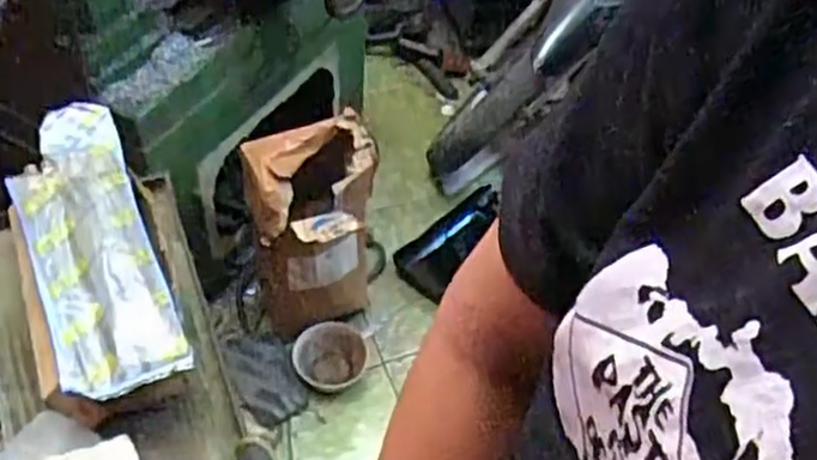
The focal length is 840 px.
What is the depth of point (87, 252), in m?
0.80
